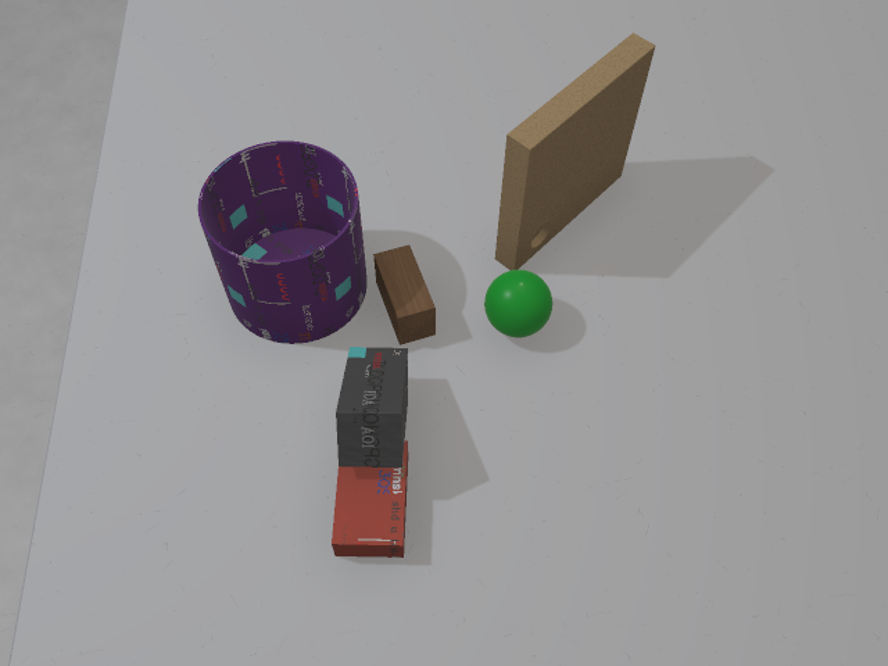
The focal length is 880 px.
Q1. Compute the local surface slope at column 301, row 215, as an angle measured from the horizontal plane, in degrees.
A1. 90

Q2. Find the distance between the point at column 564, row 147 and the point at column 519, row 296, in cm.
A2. 12.3

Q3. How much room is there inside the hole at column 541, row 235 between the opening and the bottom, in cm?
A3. 0.8

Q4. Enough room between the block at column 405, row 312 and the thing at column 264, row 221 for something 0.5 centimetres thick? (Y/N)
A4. Y

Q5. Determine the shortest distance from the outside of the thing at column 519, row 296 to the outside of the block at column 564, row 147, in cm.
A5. 2.4

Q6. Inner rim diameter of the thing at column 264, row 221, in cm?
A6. 11.8

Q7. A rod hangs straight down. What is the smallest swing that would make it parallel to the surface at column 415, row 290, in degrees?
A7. 90

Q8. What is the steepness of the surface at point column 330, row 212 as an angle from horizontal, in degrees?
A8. 90

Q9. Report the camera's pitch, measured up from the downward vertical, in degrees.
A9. 32

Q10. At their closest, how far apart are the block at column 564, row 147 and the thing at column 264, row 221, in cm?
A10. 11.6

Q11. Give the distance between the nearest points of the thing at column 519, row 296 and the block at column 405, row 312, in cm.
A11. 4.2

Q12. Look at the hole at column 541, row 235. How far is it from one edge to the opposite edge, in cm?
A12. 2.7

